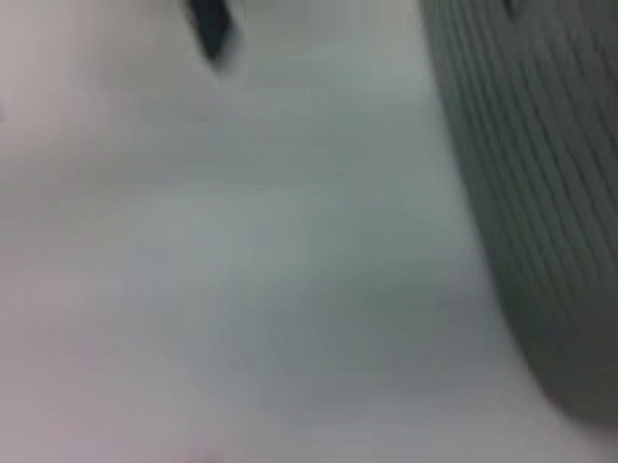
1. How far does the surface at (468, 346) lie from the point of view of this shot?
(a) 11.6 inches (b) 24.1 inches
(a) 11.6 inches
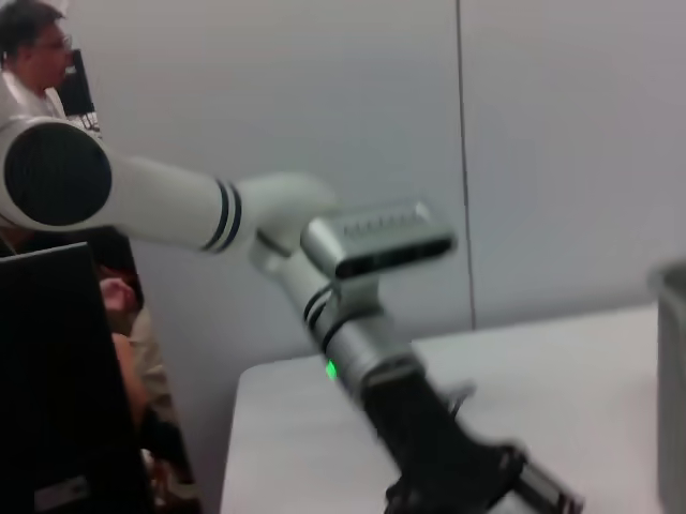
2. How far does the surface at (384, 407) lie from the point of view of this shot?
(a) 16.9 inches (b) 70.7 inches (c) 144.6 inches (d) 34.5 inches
(a) 16.9 inches
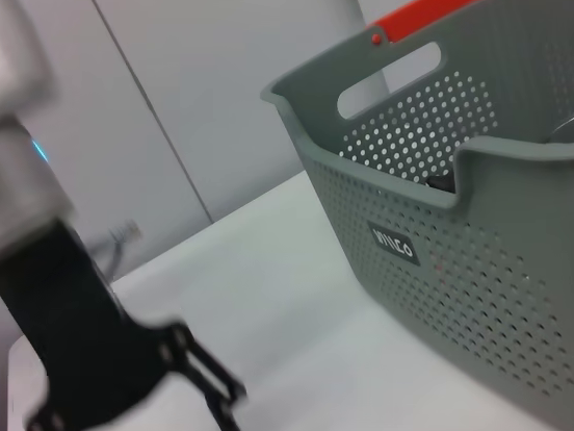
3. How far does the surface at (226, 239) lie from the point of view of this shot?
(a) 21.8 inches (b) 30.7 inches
(b) 30.7 inches
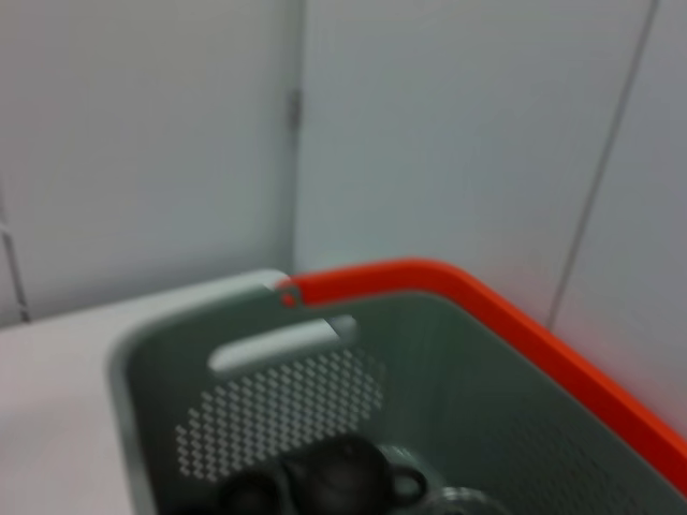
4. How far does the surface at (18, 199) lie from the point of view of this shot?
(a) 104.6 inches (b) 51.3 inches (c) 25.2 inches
(c) 25.2 inches
